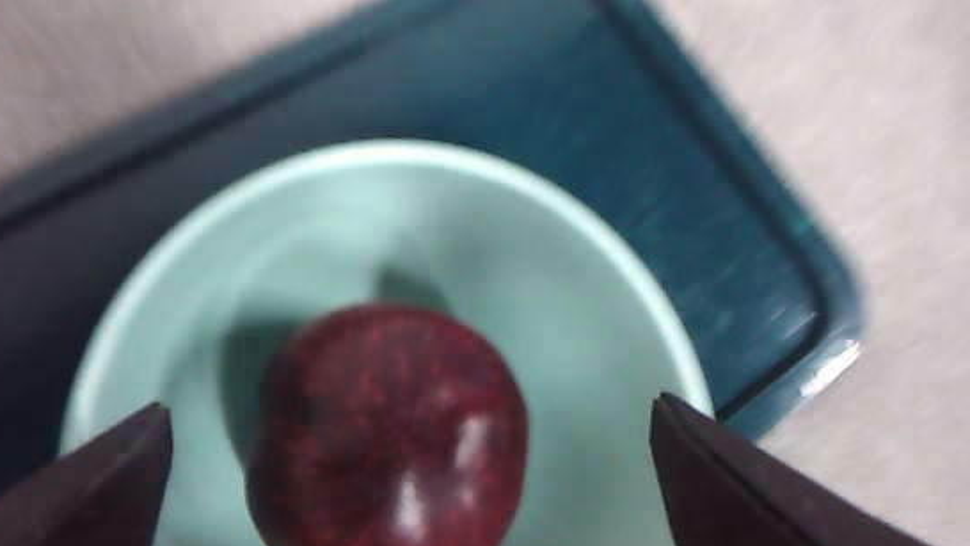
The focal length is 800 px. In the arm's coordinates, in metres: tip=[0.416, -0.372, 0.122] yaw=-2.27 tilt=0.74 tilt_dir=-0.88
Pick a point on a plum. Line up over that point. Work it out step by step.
Plum: at (388, 452)
Where the gripper would land: (396, 441)
Error right in the picture: about -0.002 m
Error up in the picture: about -0.001 m
Picture right, in the arm's axes = (cos(yaw), sin(yaw)) = (cos(-2.27), sin(-2.27)) = (-0.644, -0.765)
Picture up, in the arm's axes = (-sin(yaw), cos(yaw)) = (0.765, -0.644)
Move = error right * picture right + error up * picture up = -0.002 * (-0.644, -0.765) + (-0.001) * (0.765, -0.644) = (0.001, 0.002) m
Goal = tip + move = (0.416, -0.372) + (0.001, 0.002) = (0.417, -0.370) m
Distance to move = sqrt(0.001^2 + 0.002^2) = 0.002 m
Lined up before the move (within 0.02 m)? 0.002 < 0.02, so yes
